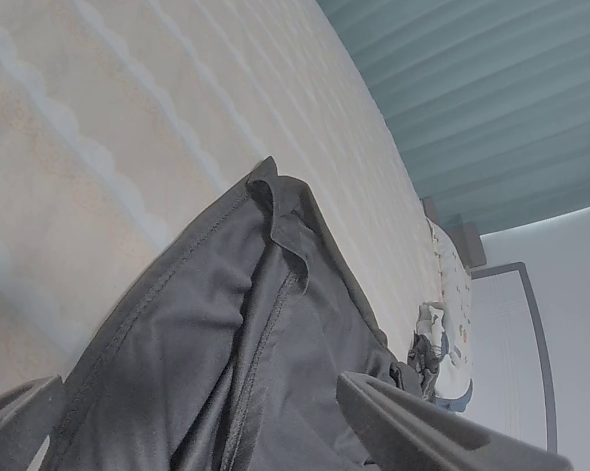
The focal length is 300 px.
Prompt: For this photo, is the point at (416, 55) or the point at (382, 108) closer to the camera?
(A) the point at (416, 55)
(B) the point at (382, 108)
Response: (A) the point at (416, 55)

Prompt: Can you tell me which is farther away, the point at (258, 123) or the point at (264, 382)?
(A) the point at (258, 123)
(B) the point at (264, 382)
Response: (A) the point at (258, 123)

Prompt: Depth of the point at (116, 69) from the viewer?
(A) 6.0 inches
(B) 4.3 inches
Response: (A) 6.0 inches

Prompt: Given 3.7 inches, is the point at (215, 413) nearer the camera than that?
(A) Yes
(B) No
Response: (B) No

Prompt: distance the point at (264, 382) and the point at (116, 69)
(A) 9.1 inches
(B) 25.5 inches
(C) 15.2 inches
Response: (A) 9.1 inches

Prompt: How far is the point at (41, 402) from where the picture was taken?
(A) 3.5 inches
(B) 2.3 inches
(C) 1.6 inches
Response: (B) 2.3 inches

